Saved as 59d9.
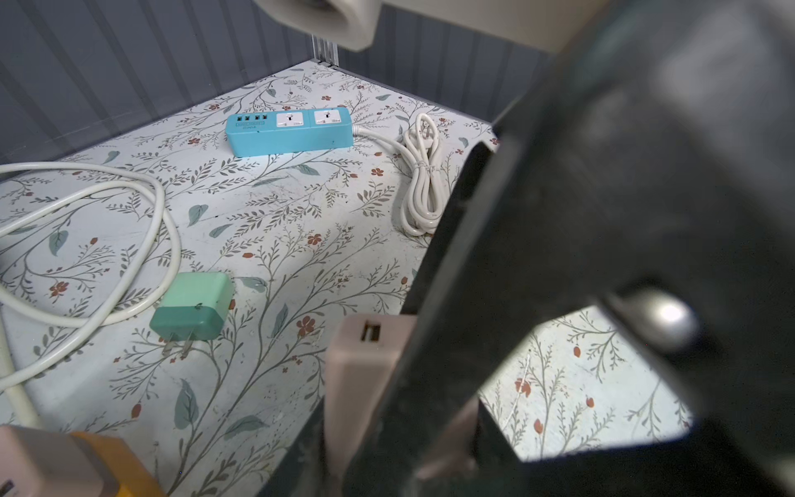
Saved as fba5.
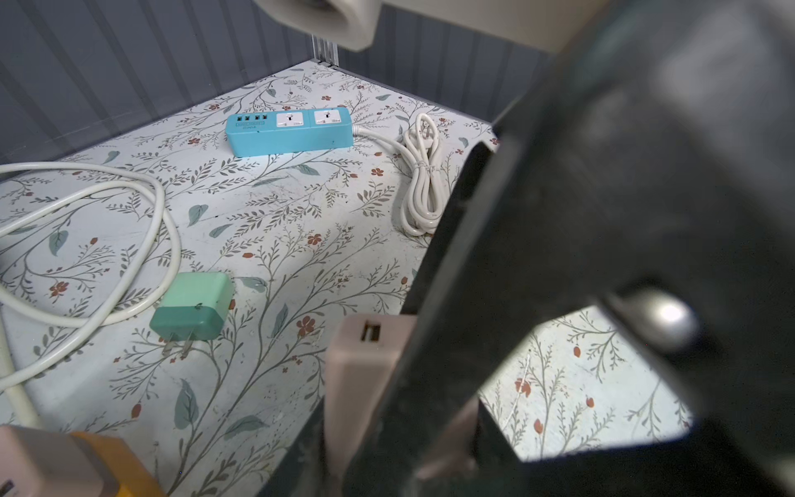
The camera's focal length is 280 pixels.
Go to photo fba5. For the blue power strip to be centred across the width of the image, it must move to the right.
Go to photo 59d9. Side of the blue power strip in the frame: left.
